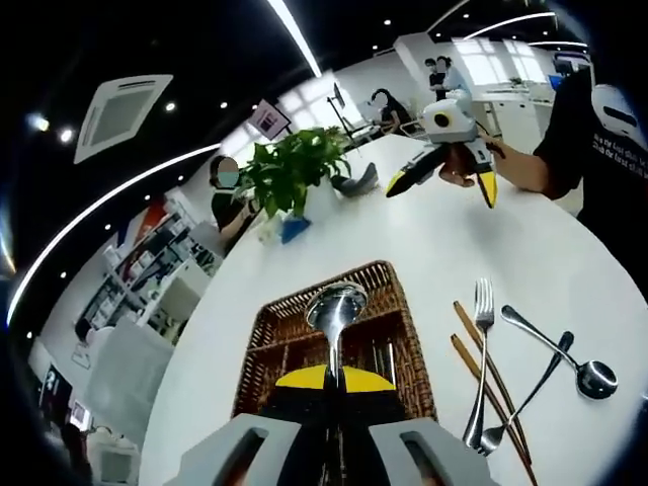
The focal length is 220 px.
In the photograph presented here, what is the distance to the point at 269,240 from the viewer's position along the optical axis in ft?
2.489

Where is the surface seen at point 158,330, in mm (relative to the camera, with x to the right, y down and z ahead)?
(-3191, 1217, 2720)

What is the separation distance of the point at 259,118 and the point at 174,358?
1.984m

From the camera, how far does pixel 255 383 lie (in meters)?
0.280

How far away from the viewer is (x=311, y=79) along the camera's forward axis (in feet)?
11.232

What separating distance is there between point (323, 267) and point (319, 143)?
1.151ft

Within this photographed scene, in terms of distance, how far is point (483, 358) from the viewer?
17.0cm

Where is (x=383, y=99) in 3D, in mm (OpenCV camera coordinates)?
(658, -2267, 2286)

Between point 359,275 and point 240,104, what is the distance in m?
4.736

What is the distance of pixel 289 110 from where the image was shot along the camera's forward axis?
3768 mm

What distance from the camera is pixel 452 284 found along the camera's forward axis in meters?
0.271

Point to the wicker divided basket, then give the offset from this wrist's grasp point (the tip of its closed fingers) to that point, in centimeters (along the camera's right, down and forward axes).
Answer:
[265, 334], offset (-12.2, 7.7, 22.8)

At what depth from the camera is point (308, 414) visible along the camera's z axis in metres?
0.063

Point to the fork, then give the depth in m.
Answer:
(484, 315), 0.207 m

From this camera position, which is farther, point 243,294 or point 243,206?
point 243,206

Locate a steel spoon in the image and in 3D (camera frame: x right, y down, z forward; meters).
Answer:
(337, 304), at (0.001, 0.024, 0.122)

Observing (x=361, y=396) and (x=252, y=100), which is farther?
(x=252, y=100)

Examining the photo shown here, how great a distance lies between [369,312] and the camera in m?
0.308

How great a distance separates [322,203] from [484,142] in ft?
1.667

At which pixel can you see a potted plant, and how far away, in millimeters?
(289, 172), 548 millimeters

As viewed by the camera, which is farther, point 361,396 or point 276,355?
point 276,355
